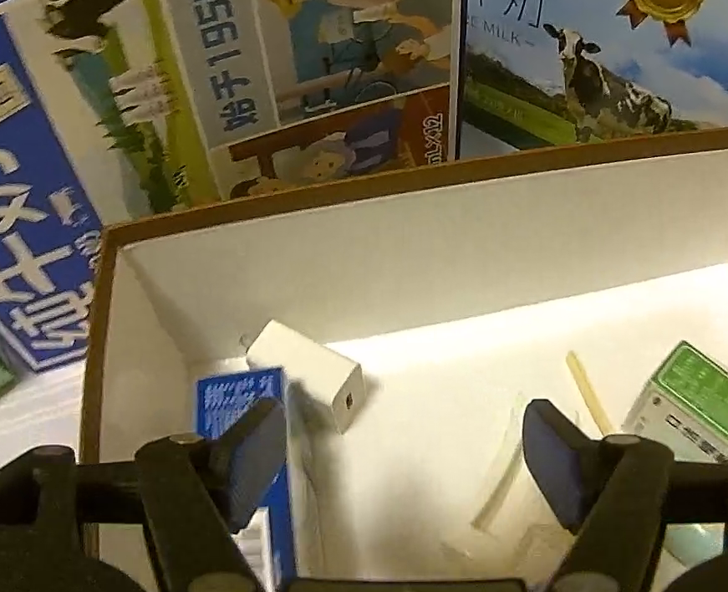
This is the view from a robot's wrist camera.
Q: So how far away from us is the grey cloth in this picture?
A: I can't tell, because I don't see any grey cloth.
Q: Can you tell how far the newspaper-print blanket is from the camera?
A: I can't find the newspaper-print blanket in this picture.
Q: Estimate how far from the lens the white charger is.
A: It's 28.7 cm away.
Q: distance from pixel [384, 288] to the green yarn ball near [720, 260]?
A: This image doesn't seem to have a green yarn ball in it.
